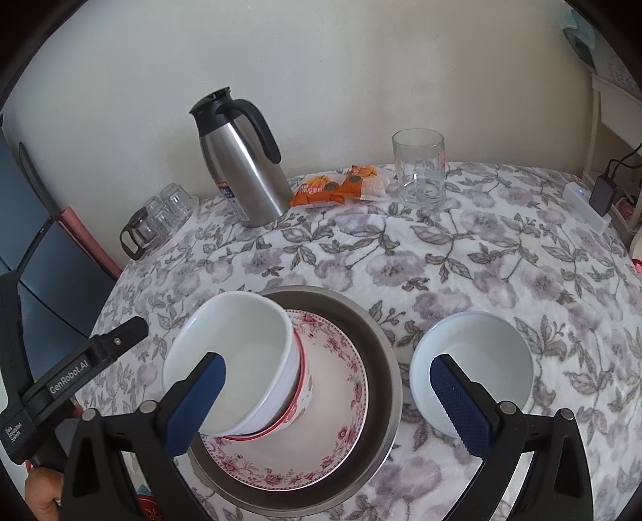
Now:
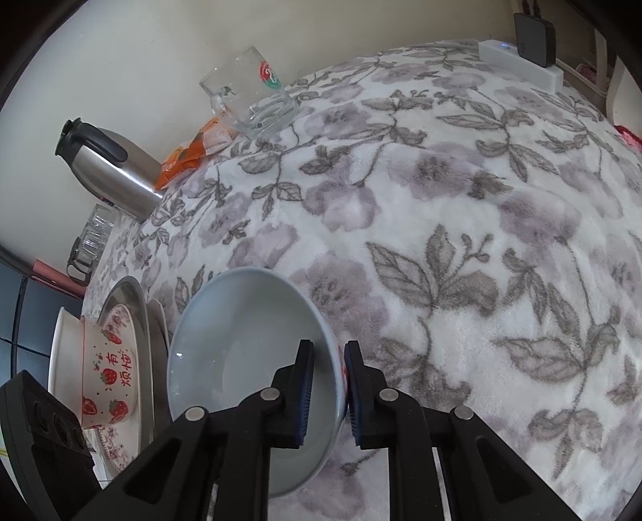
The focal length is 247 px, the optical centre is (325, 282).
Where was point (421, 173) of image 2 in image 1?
[537, 284]
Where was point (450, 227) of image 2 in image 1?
[548, 316]
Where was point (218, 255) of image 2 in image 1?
[399, 297]
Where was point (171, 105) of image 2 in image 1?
[309, 129]
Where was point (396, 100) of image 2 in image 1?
[521, 225]
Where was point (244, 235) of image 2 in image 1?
[425, 288]
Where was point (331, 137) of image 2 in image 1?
[482, 237]
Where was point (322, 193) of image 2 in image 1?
[485, 278]
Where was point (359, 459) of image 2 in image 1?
hidden
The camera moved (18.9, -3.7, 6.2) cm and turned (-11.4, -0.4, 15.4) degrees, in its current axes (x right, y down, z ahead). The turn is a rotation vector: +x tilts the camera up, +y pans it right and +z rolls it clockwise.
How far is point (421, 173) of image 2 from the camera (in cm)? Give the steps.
Same point in image 1: (537, 284)
Lens distortion: too large to triangulate
Estimated depth ~ 15.5 cm
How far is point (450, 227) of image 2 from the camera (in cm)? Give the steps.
Same point in image 1: (548, 316)
Lens distortion: too large to triangulate
Estimated depth ~ 13.6 cm
